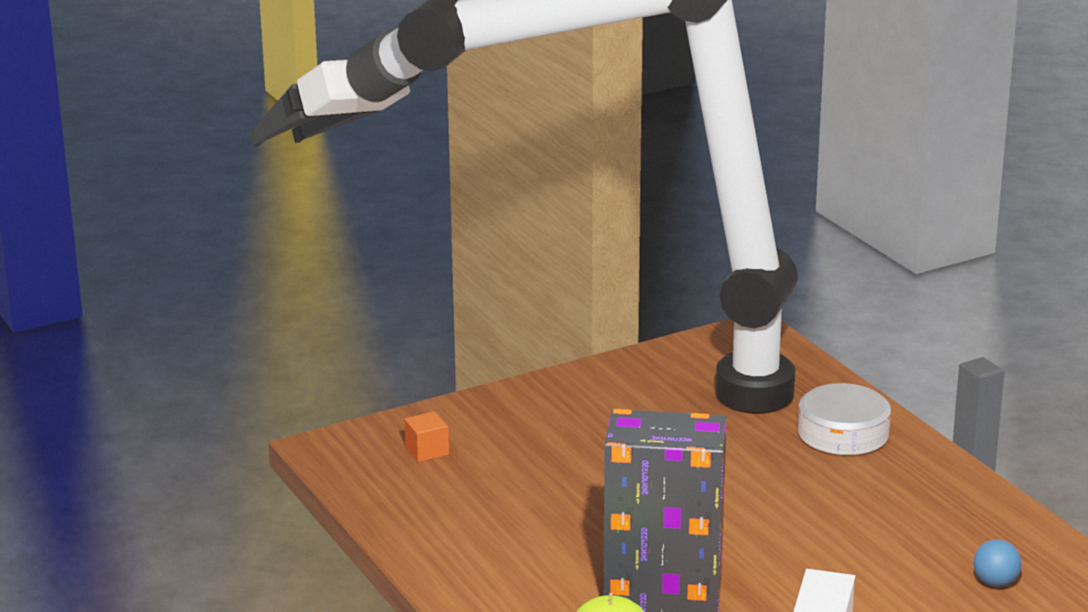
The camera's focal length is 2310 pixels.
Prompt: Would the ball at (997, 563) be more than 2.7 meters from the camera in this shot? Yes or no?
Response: no

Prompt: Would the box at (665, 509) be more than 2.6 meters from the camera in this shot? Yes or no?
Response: no

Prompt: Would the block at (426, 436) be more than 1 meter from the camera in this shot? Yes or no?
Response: yes

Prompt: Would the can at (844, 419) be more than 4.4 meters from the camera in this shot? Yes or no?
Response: no

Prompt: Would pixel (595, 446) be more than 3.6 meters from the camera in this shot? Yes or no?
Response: no

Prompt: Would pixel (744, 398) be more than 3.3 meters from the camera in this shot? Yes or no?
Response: no

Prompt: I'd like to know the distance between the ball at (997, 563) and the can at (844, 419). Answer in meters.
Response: approximately 0.26 meters

